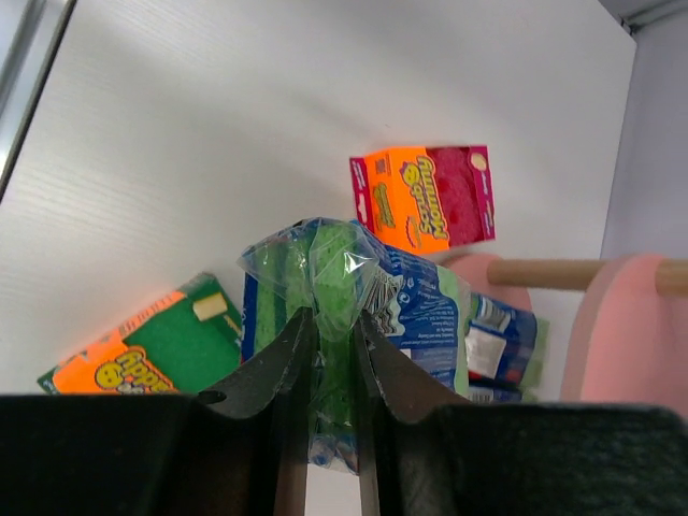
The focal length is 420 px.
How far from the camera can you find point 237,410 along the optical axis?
6.6cm

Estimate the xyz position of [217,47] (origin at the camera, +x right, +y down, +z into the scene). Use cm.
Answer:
(-10.4, -17.5, 34.3)

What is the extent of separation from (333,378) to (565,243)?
1.834ft

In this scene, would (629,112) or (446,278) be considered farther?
(629,112)

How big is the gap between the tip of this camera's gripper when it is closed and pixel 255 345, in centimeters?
3.1

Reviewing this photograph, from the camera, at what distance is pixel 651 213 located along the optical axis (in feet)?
2.039

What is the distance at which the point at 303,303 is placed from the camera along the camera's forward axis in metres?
0.143

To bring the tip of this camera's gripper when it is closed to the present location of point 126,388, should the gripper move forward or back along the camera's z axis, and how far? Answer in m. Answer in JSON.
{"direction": "forward", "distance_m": 0.121}

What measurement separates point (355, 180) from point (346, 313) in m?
0.289

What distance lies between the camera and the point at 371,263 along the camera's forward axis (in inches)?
5.88

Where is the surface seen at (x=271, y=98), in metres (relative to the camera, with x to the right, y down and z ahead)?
(-0.063, -0.143, 0.367)

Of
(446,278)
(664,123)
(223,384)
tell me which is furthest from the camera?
(664,123)

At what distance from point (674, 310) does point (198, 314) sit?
0.377m

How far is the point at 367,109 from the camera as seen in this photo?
41.8 centimetres

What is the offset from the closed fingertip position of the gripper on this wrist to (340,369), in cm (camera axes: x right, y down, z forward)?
(0.3, 1.4, -1.5)

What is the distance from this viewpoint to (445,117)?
472 millimetres

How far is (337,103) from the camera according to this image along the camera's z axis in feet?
1.315

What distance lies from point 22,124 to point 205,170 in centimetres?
12.2

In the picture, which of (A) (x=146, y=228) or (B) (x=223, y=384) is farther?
(A) (x=146, y=228)

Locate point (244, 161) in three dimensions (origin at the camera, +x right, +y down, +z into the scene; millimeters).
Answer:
(-84, -84, 356)

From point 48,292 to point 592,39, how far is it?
0.754 metres

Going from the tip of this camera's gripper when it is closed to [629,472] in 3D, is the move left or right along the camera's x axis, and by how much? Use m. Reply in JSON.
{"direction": "right", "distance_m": 0.025}

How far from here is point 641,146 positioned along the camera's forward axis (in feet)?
2.171

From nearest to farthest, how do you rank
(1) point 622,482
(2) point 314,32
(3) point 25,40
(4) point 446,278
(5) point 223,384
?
(1) point 622,482, (5) point 223,384, (4) point 446,278, (3) point 25,40, (2) point 314,32

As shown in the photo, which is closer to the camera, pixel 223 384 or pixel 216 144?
pixel 223 384

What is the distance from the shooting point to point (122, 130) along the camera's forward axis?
12.14 inches

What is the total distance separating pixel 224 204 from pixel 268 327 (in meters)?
0.222
